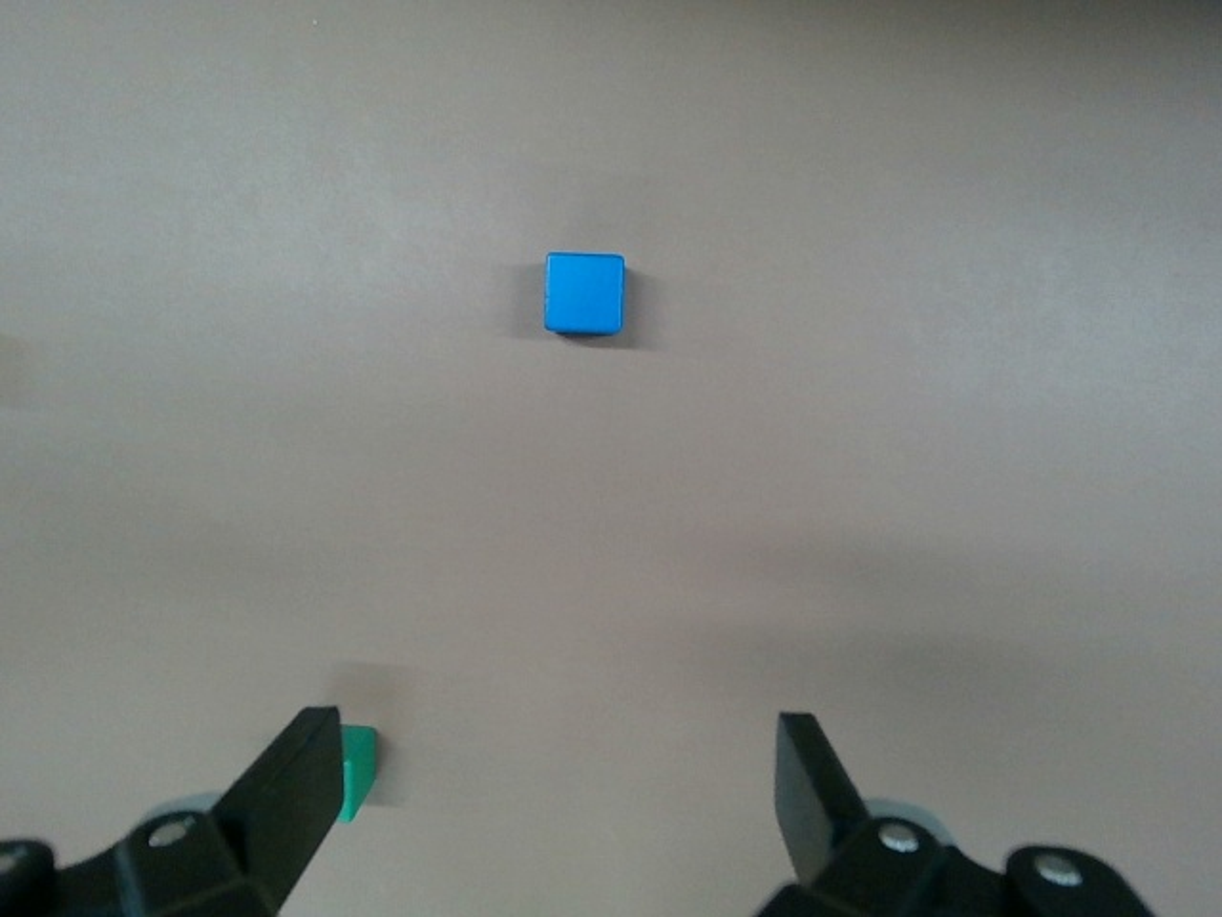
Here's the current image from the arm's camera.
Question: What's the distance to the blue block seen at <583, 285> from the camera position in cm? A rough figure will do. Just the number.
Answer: 48

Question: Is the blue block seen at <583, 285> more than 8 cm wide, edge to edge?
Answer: No.

